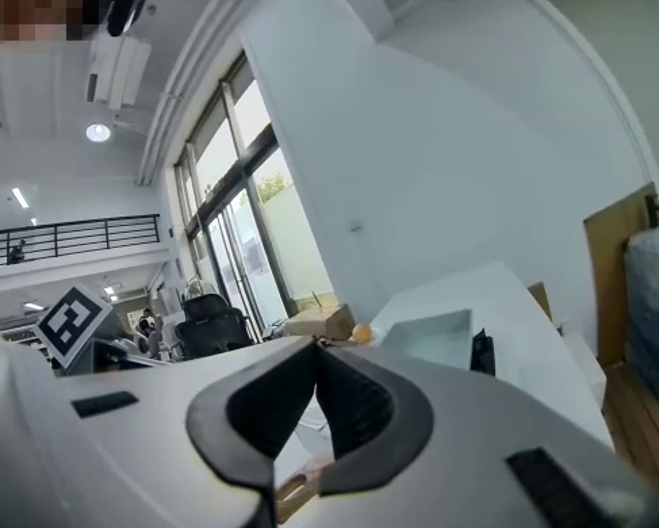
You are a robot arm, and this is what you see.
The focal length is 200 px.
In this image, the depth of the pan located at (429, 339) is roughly thirty-nine centimetres.
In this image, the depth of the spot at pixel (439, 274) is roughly one hundred twenty centimetres.
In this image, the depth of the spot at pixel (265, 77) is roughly one hundred fifty-four centimetres.
